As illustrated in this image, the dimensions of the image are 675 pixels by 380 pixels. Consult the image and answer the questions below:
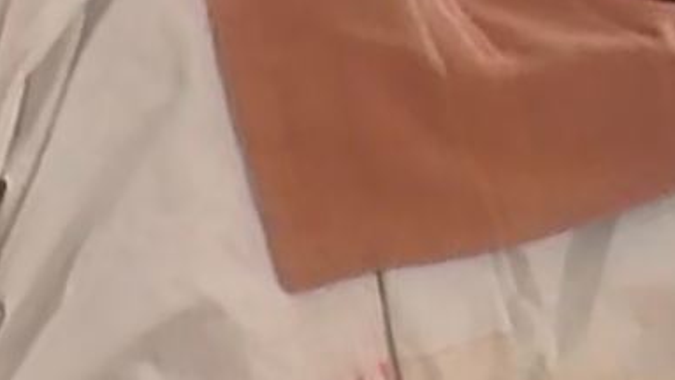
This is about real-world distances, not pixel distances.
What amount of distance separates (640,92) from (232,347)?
0.355m

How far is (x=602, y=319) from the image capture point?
95.8 centimetres

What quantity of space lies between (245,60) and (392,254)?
0.165m

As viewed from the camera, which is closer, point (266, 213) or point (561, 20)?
point (266, 213)

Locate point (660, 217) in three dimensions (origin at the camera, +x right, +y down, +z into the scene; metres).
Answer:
(0.236, 0.020, 0.978)

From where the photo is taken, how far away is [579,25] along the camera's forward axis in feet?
3.234

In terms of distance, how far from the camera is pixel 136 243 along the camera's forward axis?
2.953 ft

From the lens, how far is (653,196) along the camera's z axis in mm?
976

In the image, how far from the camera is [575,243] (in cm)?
96.5

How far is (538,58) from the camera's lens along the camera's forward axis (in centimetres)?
96.6

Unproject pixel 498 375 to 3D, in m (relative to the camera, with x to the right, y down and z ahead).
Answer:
(0.112, 0.129, 0.937)

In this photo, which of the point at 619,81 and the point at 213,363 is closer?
the point at 213,363

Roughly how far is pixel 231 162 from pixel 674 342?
0.344 metres

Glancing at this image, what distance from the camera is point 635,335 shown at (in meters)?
0.958

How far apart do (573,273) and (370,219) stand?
161 millimetres

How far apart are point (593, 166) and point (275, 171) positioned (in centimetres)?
23.8

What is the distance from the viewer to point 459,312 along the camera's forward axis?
93.4 centimetres

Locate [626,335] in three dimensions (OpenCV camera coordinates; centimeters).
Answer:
(20.7, 10.4, 95.8)

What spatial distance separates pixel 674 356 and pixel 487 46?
0.260 m

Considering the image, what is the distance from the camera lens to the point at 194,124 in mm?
900
